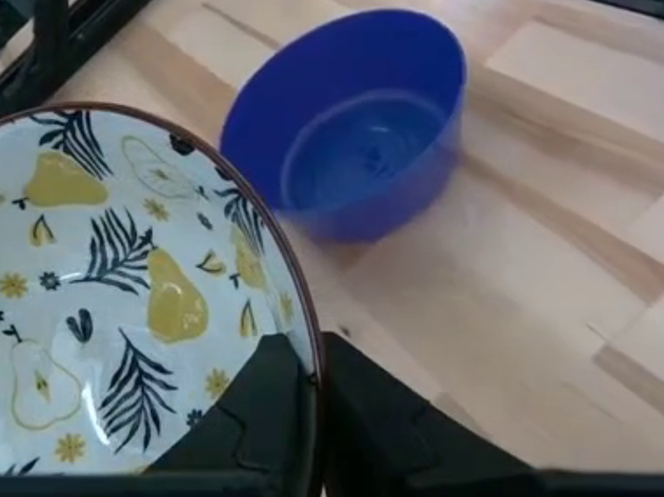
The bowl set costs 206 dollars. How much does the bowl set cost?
The bowl set costs 206 dollars.
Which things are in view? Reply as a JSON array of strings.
["pear-patterned bowl", "blue bowl", "black gripper", "wooden surface"]
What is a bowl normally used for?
Holding or serving food
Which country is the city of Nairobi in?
Nairobi is in Kenya.
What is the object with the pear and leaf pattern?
It is a patterned bowl with a brown rim.
Say the depth of the spot at pixel column 62, row 128. Give it in millimeters. Leave out the unit.
126
